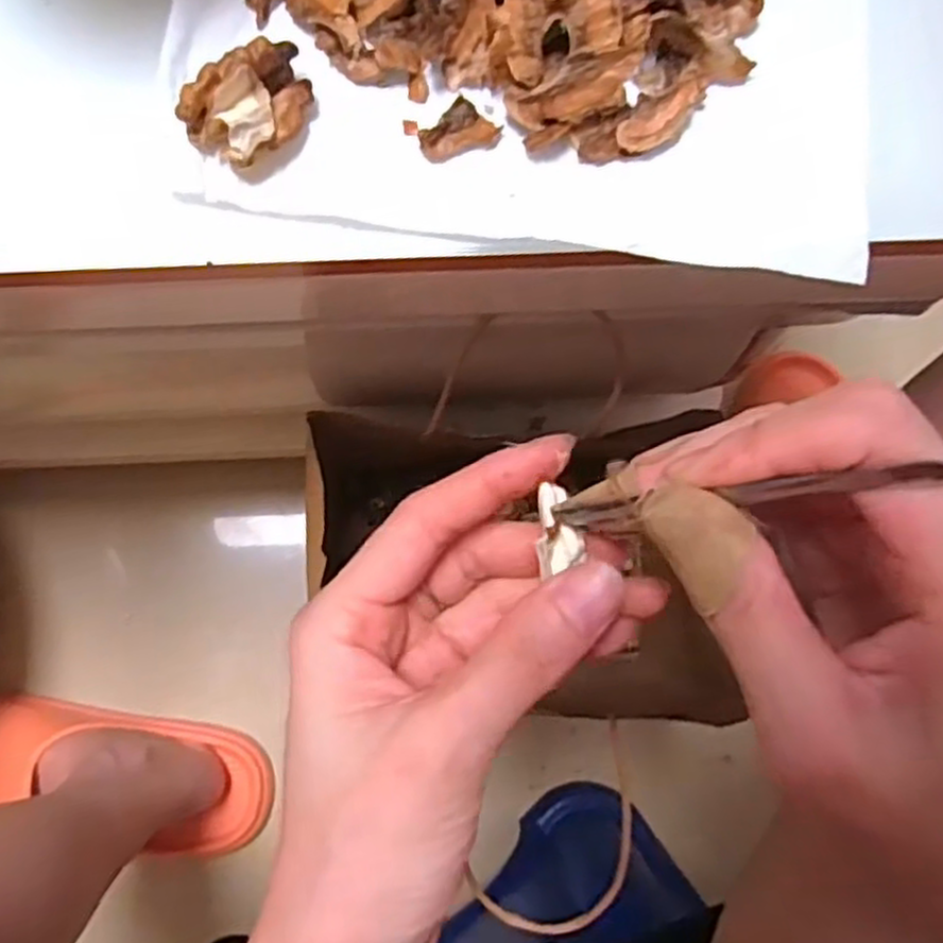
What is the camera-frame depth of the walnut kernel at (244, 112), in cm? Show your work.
Opposite edges: (189, 142), (306, 79)
True size parallel to the image plane ≈ 3.4 cm
Size in pixels = √((306 − 189)² + (142 − 79)²) = 133 px
Focal length ≈ 790 px
Distance from the camera = focal length × true size / size in pixels = 790 × 3.4 / 133 = 20.2 cm
